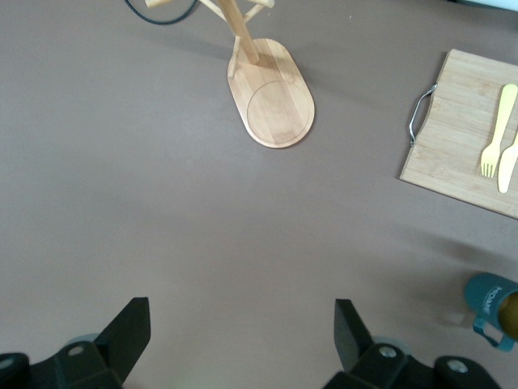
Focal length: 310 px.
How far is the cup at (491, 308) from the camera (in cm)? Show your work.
True size ≈ 11.1 cm
Opposite edges: (491, 273), (491, 344)
Size in pixels = 344 - 273 = 71 px
Depth = focal length × true size / size in pixels = 310 × 11.1 / 71 = 48.5 cm
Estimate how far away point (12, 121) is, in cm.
70.8
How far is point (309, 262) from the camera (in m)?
0.60
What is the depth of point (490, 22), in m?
0.54
